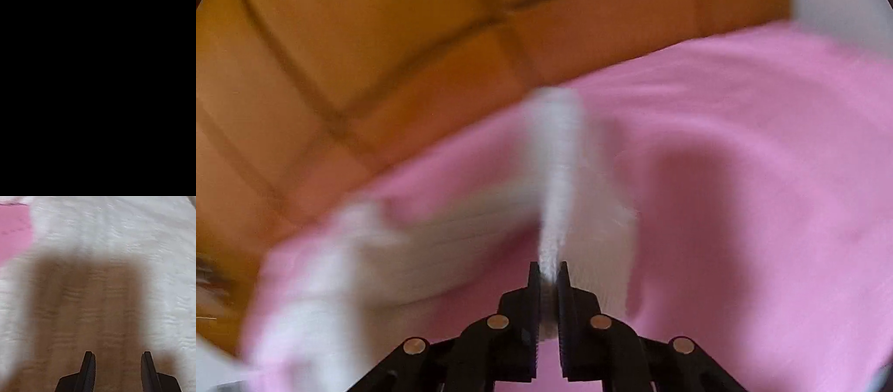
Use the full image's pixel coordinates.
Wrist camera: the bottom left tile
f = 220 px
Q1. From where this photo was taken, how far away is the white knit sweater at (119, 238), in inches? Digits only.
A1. 7.7

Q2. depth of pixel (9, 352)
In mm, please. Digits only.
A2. 121

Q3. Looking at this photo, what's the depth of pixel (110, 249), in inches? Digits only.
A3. 7.3

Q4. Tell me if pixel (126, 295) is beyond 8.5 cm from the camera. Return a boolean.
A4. True

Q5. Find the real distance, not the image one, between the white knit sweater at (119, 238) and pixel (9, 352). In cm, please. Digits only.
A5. 13.5

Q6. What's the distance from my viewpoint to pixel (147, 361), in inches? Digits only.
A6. 4.0

